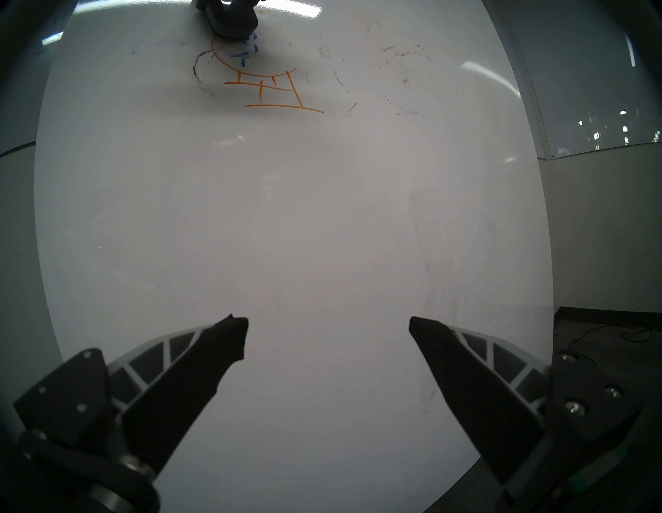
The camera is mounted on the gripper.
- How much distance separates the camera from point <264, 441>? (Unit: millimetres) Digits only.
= 261
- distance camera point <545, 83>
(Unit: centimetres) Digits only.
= 139.9
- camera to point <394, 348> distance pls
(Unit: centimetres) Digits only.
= 36.6
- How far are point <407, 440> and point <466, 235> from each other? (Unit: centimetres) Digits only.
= 38.4
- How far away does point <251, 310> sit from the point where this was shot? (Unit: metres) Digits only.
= 0.266
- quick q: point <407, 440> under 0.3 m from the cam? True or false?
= false
